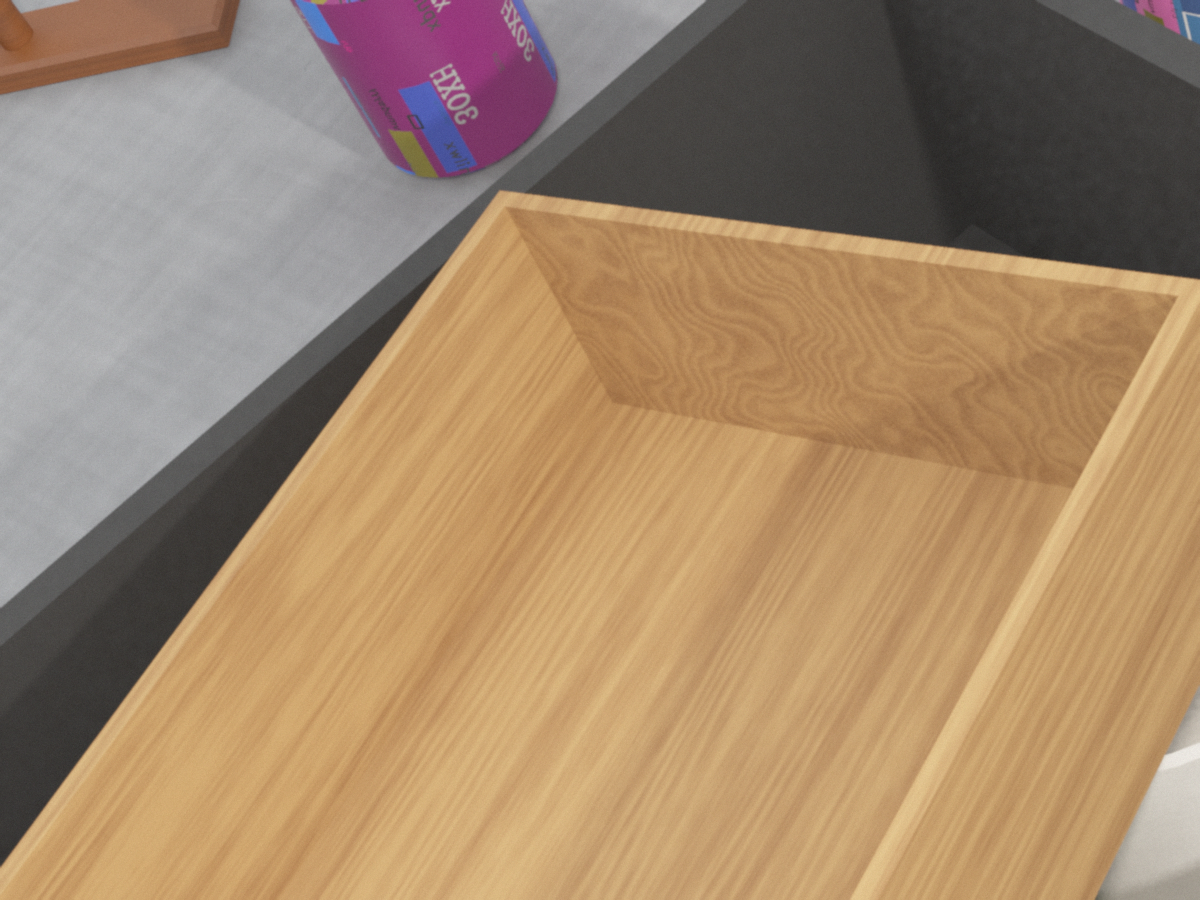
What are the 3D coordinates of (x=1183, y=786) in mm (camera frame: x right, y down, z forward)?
(112, 65, 484)

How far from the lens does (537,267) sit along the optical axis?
1.834ft

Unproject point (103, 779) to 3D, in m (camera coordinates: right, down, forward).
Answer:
(-0.095, 0.063, 0.480)

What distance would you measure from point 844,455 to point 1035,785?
0.442 ft

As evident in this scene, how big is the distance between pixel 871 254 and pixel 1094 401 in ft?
0.171

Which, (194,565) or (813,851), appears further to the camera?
(194,565)

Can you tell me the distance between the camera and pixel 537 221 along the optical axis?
21.44 inches

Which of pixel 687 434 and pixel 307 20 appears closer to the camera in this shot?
pixel 687 434

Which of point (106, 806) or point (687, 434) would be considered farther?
point (687, 434)

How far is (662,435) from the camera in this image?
1.887ft

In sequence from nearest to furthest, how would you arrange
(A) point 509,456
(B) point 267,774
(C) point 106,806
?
(C) point 106,806
(B) point 267,774
(A) point 509,456

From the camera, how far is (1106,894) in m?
0.527

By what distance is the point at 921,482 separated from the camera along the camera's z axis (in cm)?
53.5

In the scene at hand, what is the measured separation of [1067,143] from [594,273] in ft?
0.411

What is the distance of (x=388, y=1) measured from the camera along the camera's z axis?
2.312 feet

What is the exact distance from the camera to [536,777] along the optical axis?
0.521m

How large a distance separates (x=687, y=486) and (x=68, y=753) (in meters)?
0.155

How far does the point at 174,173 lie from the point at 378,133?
0.092 metres

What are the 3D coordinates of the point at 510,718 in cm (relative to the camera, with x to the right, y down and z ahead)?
(-1.9, 5.7, 53.4)

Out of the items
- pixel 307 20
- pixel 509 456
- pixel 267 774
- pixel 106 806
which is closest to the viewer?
pixel 106 806

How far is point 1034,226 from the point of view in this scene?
64.7 centimetres

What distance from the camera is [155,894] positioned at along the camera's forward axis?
49.6 cm

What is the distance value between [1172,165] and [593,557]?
15.5cm
